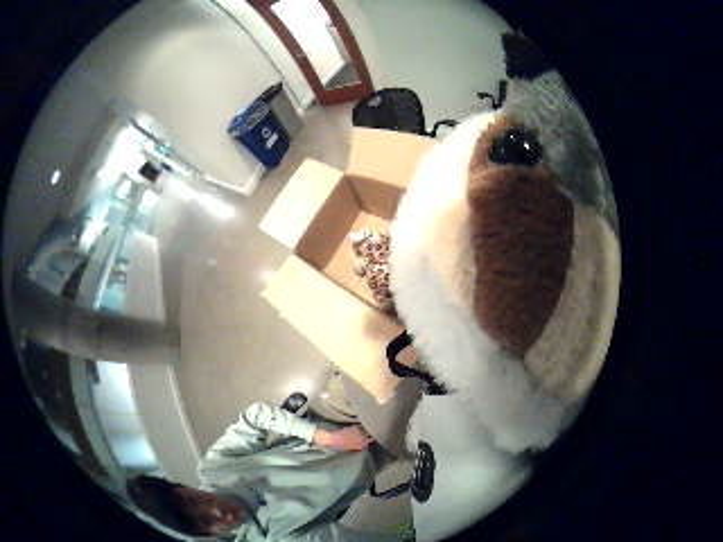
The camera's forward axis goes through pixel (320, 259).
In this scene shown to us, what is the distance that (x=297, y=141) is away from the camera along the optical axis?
7.033 feet

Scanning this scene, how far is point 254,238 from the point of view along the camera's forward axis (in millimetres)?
1834

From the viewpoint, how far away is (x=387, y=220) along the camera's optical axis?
45.6 centimetres

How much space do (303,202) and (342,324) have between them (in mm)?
260

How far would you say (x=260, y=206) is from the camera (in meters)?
1.959

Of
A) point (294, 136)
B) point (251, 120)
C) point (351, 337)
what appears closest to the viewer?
point (351, 337)

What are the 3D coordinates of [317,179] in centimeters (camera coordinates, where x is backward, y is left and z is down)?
(-37.2, 0.7, -17.9)

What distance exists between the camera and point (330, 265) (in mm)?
480

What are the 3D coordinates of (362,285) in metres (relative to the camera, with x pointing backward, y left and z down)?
(-0.424, -0.104, 0.066)

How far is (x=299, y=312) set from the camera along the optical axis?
0.300 meters

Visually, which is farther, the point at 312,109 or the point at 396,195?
the point at 312,109

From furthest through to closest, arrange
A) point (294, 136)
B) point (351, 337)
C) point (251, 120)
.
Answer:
point (294, 136) → point (251, 120) → point (351, 337)

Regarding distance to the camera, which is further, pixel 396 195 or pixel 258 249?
pixel 258 249

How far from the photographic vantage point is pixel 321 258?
450 millimetres

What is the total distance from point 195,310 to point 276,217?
2.221 meters

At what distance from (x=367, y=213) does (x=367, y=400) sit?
490mm

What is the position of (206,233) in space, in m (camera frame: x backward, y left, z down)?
(-2.230, 1.637, -0.365)

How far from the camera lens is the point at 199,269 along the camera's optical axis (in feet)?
6.708

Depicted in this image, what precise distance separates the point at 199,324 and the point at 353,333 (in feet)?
7.331

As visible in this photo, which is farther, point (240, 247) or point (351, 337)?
point (240, 247)

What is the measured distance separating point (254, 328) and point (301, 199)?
1475 millimetres

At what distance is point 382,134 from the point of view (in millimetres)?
282

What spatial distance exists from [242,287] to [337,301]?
5.364 feet
